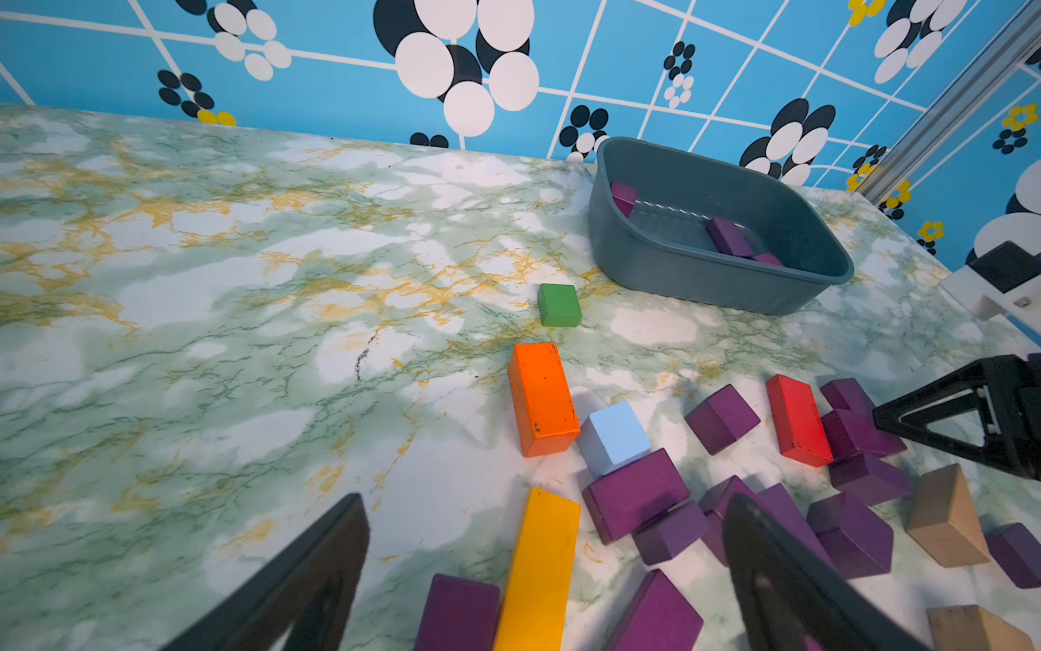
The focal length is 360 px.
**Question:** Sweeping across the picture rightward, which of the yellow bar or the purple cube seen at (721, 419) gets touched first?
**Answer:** the yellow bar

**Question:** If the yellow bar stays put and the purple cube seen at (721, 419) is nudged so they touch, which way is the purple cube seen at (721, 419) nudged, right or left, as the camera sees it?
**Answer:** left

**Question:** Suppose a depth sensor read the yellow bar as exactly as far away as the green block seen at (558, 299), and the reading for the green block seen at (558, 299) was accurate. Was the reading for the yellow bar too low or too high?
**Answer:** too high

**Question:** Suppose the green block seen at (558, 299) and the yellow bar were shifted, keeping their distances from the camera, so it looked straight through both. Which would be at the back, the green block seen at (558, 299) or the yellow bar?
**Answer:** the green block

